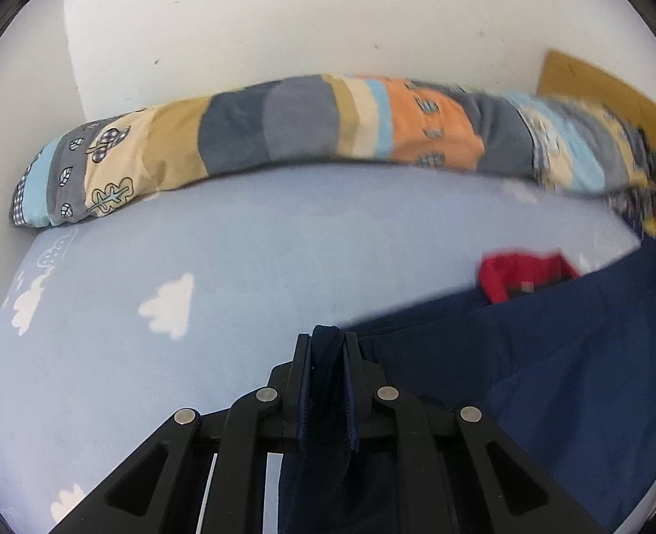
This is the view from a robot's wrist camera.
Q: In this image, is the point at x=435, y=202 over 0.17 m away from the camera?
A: Yes.
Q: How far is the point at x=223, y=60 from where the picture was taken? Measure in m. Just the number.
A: 0.640
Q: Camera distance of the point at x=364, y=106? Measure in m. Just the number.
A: 0.389
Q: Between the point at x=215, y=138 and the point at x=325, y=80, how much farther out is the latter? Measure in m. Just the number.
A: 0.066
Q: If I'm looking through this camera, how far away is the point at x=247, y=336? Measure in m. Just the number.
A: 0.238
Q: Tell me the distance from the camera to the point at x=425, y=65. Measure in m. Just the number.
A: 0.740
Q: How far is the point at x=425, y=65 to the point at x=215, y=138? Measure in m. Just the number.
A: 0.847
